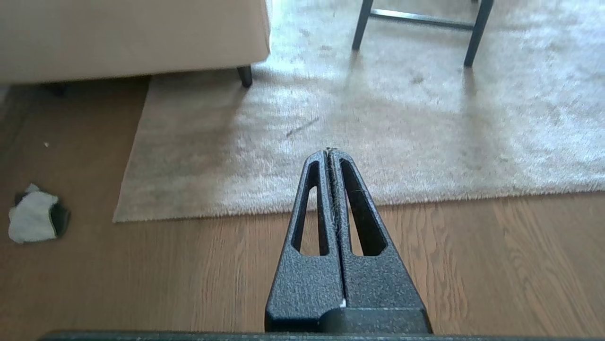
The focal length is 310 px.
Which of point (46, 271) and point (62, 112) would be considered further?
point (62, 112)

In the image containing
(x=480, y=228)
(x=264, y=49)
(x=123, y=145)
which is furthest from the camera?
(x=123, y=145)

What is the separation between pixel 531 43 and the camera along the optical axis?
1017mm

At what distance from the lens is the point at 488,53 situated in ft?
3.29

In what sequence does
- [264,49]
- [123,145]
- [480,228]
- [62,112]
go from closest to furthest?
[480,228], [264,49], [123,145], [62,112]

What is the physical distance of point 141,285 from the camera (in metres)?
0.72

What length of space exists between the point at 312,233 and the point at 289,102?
17.40 inches

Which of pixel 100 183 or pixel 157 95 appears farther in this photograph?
pixel 157 95

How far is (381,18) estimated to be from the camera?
3.124 feet

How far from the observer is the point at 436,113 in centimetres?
89.4

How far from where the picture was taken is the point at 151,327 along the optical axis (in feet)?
1.98

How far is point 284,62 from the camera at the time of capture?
3.389ft

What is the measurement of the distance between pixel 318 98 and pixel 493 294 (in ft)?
2.24

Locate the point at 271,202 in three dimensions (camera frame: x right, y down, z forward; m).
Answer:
(-0.083, 0.075, 0.788)

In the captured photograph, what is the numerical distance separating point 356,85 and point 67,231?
3.002 feet

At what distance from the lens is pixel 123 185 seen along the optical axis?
84.1cm

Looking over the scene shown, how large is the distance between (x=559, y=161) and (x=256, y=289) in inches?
33.66

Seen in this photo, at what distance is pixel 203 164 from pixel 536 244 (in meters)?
0.87

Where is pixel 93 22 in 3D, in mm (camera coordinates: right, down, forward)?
(-491, -353, 707)

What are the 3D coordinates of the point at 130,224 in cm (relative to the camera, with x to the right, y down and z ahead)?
(-45.0, 13.1, 79.0)

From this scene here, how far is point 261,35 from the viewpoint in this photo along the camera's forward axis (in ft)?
2.52

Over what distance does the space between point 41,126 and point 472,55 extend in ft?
4.55
